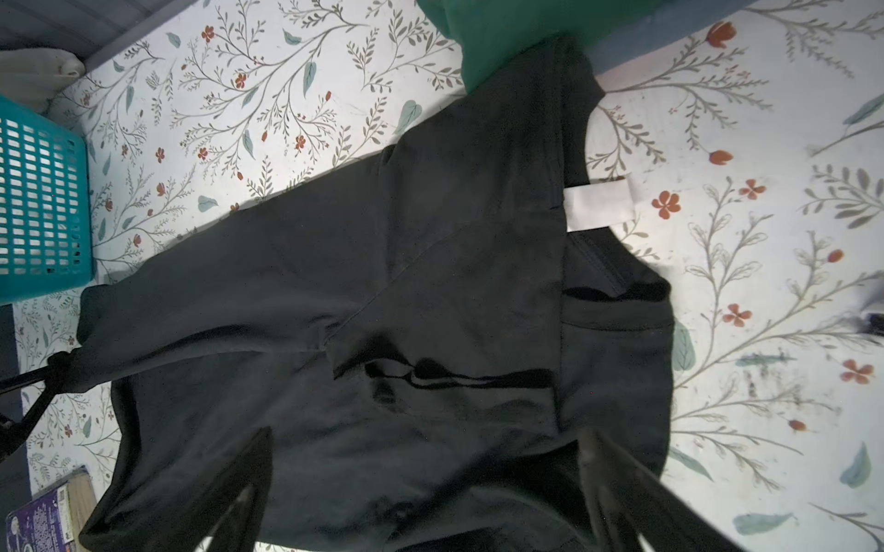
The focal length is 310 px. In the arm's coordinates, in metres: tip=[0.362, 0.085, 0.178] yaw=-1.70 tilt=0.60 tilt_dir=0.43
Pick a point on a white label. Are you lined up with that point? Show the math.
White label: at (600, 205)
Where the gripper would land, going straight down: (493, 342)
Error right in the image ≈ 0.078 m
Error up in the image ≈ 0.098 m
Image right, in the arm's axes = (cos(yaw), sin(yaw)) = (cos(-1.70), sin(-1.70)) = (-0.129, -0.992)
Image up, in the arm's axes = (-sin(yaw), cos(yaw)) = (0.992, -0.129)
Move = error right * image right + error up * image up = 0.078 * (-0.129, -0.992) + 0.098 * (0.992, -0.129) = (0.087, -0.090) m
Goal = tip + move = (0.362, 0.085) + (0.087, -0.090) = (0.449, -0.005) m
Distance to move = sqrt(0.087^2 + (-0.090)^2) = 0.125 m
Lined up (within 0.02 m)? 0.125 >= 0.02, so no
